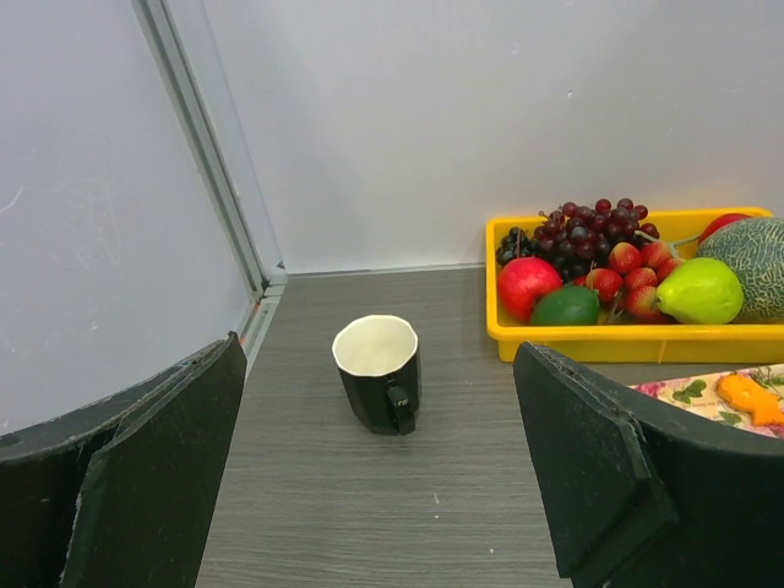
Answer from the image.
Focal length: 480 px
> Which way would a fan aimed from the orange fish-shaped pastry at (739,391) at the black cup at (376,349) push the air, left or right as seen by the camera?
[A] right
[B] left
[B] left
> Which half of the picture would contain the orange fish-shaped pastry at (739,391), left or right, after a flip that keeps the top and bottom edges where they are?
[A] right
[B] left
[B] left
